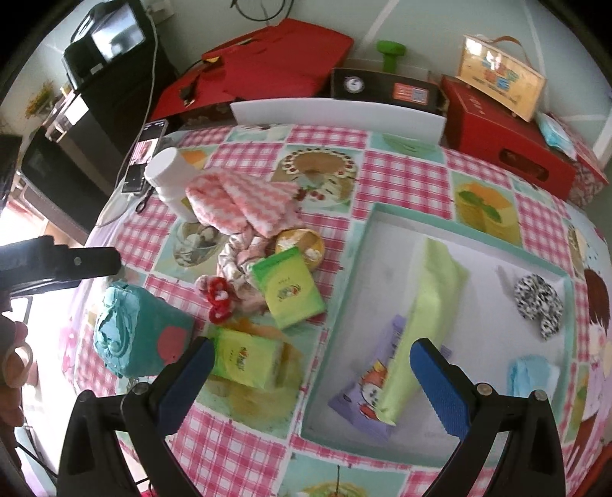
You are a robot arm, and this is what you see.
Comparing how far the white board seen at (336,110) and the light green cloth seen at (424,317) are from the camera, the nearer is the light green cloth.
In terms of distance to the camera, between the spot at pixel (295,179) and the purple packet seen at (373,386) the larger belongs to the spot at pixel (295,179).
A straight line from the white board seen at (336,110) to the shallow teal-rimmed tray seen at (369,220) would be 24.7cm long.
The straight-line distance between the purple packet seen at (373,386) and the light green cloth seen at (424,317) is 7.1cm.
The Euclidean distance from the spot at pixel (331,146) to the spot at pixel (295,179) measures 8.1cm.
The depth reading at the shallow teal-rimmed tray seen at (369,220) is 22.9cm.
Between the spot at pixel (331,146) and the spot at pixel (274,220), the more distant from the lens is the spot at pixel (331,146).
